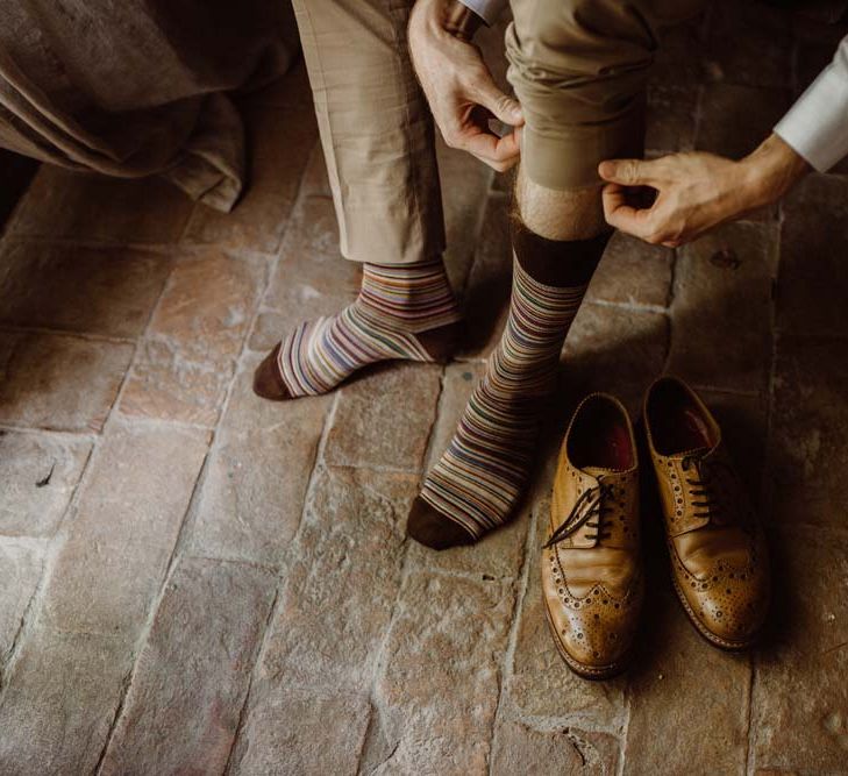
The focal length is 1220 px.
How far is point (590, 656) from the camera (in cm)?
106.3
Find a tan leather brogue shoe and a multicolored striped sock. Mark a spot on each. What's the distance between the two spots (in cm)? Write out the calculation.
Tan leather brogue shoe: pixel (593, 542), depth ≈ 108.8 cm
Multicolored striped sock: pixel (503, 414), depth ≈ 116.3 cm
Difference across the image ≈ 13.6 cm
Depth difference = 116.3 - 108.8 = 7.5 cm
Total distance = √(difference across the image² + depth difference²) = √(13.6² + 7.5²) = 15.5 cm
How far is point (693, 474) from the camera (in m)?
1.092
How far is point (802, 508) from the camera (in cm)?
116.3
